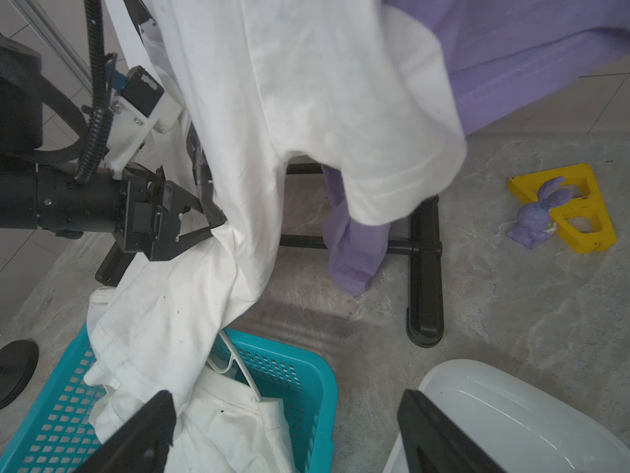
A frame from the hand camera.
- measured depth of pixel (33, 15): 0.545 meters
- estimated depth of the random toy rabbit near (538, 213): 0.359 meters
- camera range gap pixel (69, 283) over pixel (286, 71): 0.375 meters
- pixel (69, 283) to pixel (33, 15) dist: 0.562 meters
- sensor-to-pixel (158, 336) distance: 0.260 meters
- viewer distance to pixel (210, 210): 0.241 meters
